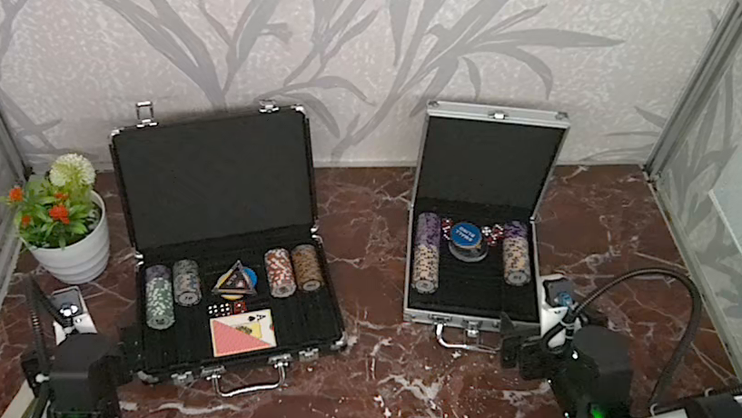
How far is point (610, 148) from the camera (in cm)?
125.9
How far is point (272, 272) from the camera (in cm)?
103.4
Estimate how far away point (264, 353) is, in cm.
95.6
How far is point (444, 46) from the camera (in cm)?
108.6
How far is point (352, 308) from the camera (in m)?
1.039
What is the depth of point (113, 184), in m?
1.007
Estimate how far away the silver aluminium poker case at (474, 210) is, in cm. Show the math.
Endpoints: (411, 201), (536, 219)
Physical size: about 21.1 cm
Apparent size = sqrt((536 - 411)^2 + (219 - 201)^2) = 126 px
Focal length: about 670 px
Distance from the camera = focal length * physical size / apparent size = 670 * 21.1 / 126 = 112.2 cm
